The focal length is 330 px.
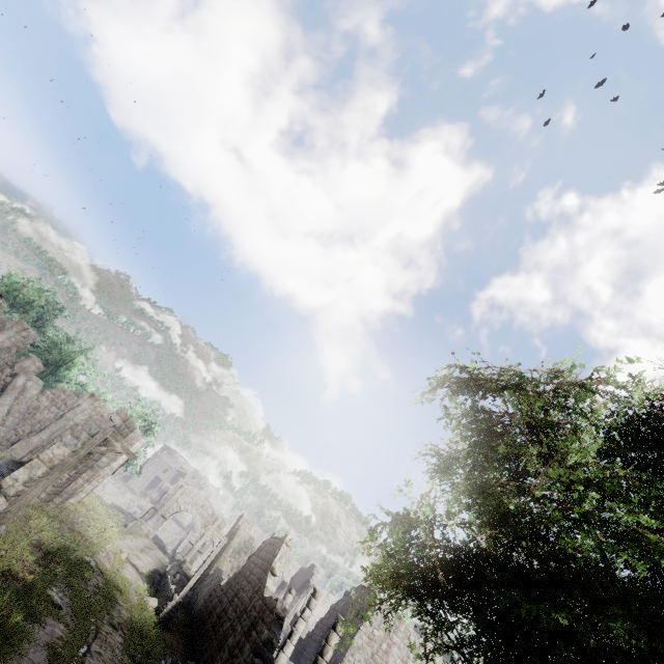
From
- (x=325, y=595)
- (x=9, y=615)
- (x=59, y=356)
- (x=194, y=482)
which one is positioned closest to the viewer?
(x=9, y=615)

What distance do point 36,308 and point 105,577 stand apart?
109ft

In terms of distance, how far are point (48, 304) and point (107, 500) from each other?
88.1 ft

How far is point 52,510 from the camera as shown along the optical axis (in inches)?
717

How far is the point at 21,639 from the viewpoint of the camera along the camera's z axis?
869 centimetres

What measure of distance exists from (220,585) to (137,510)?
147 ft

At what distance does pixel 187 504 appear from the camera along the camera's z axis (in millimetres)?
38562

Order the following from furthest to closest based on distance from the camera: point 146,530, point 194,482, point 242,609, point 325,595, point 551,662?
point 194,482 → point 325,595 → point 146,530 → point 242,609 → point 551,662

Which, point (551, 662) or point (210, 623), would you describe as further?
point (210, 623)

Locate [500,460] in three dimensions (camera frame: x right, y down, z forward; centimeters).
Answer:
(344, 262, 678)

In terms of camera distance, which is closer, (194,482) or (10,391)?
(10,391)

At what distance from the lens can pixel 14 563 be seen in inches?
439

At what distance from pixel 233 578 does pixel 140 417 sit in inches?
773

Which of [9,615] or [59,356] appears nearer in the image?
[9,615]

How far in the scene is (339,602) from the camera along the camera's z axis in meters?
27.8

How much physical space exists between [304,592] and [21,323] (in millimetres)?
35435

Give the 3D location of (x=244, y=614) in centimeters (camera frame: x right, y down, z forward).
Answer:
(-420, 1354, 1590)

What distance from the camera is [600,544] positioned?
3904 mm

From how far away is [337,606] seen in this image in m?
27.6

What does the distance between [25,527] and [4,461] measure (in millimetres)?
8677

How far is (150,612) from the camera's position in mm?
18047

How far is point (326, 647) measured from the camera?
14.4m

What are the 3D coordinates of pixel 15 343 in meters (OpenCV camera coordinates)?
(-21.20, 0.80, 22.20)
